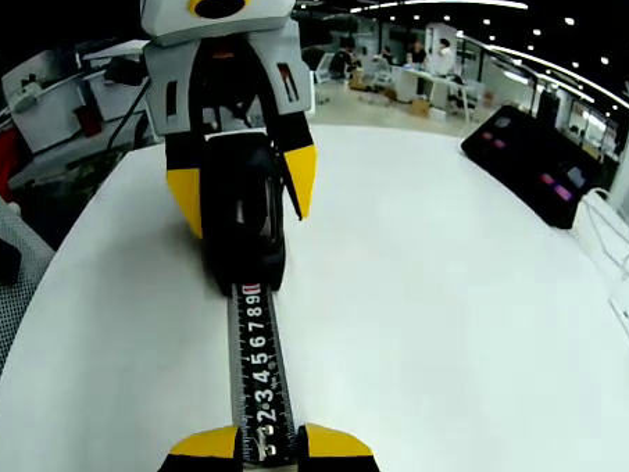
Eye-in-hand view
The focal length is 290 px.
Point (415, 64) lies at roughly 404 cm from the camera.
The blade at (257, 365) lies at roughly 13 cm from the camera.
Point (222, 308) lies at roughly 17 cm from the camera.
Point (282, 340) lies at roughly 15 cm from the camera.
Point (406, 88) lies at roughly 385 cm from the camera.
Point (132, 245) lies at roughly 22 cm from the camera.
